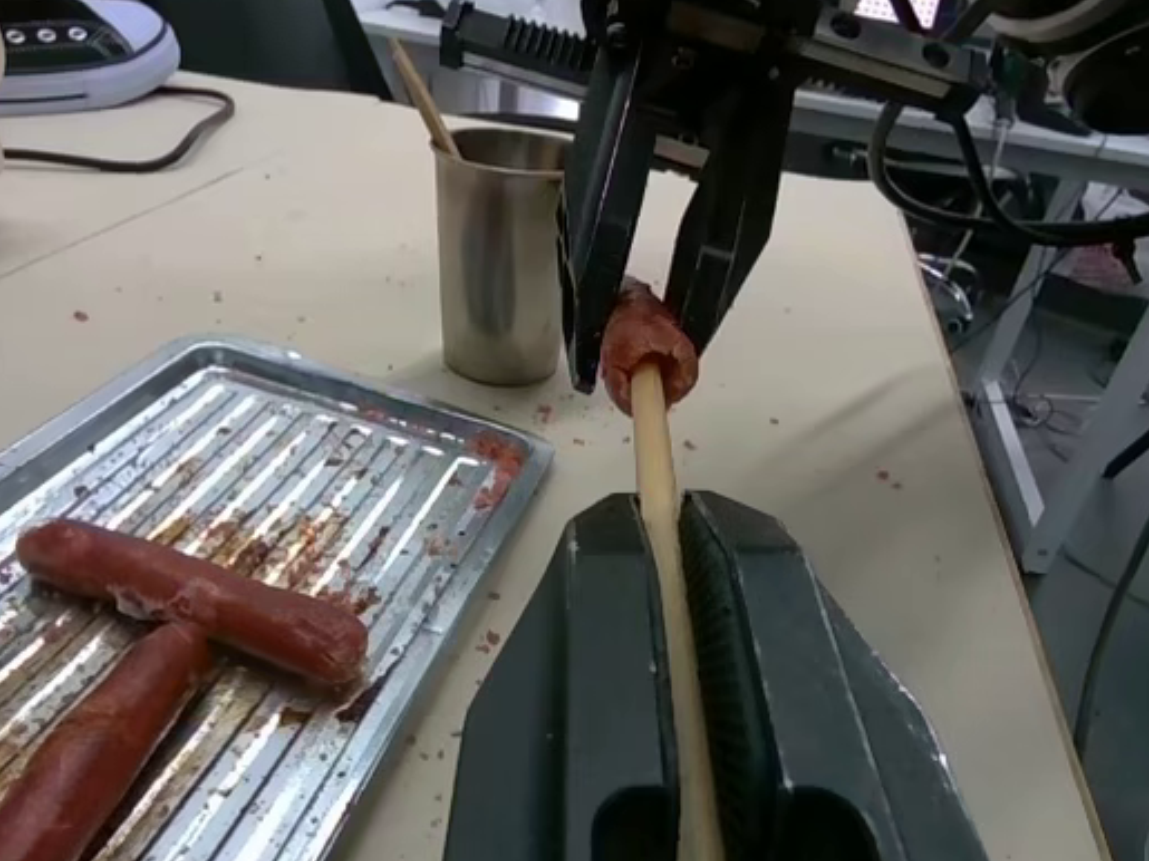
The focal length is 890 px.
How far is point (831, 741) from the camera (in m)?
0.06
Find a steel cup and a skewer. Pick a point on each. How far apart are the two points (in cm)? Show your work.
Steel cup: at (496, 255), depth ≈ 32.7 cm
Skewer: at (657, 489), depth ≈ 10.8 cm
Difference across the image ≈ 9.3 cm
Depth difference = 32.7 − 10.8 = 21.9 cm
Straight-line distance = √(difference across the image² + depth difference²) = √(9.3² + 21.9²) = 23.8 cm
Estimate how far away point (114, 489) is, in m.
0.27
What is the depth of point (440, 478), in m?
0.29
